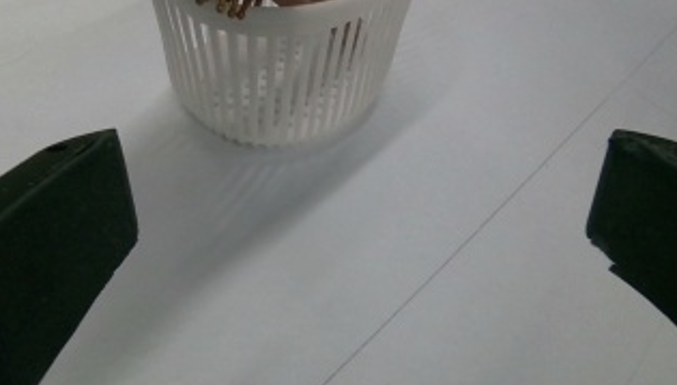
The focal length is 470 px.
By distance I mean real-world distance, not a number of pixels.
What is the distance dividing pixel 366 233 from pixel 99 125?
0.481ft

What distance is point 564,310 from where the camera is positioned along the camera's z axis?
0.22 metres

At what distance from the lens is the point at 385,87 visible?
11.22 inches

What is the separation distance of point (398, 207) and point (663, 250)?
0.17 m

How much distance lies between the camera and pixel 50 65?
0.826 feet

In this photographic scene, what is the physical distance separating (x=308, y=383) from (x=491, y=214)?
0.13 m

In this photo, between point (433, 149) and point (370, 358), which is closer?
point (370, 358)

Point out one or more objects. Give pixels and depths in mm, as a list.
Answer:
- white basket (289,65): 187 mm

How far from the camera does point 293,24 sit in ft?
0.55

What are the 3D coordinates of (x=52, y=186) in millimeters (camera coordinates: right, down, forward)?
(-41, -1, 66)

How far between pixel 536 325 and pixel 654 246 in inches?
6.13

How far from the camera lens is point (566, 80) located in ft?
1.04

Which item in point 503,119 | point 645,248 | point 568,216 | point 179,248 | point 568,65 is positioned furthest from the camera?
point 568,65

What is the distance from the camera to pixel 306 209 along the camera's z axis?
0.23 m

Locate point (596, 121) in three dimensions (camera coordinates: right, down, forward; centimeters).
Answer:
(16.5, -4.5, 30.0)

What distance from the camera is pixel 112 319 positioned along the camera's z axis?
187 millimetres

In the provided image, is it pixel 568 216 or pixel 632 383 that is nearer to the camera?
pixel 632 383

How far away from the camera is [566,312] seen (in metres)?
0.22
